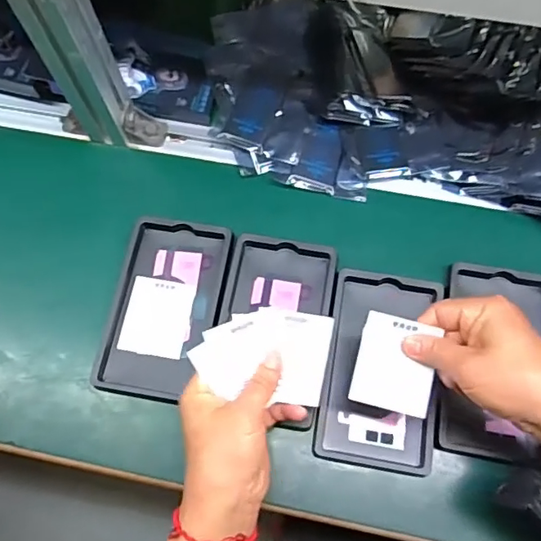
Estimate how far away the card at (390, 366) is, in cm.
39.2
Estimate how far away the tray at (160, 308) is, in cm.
47.8
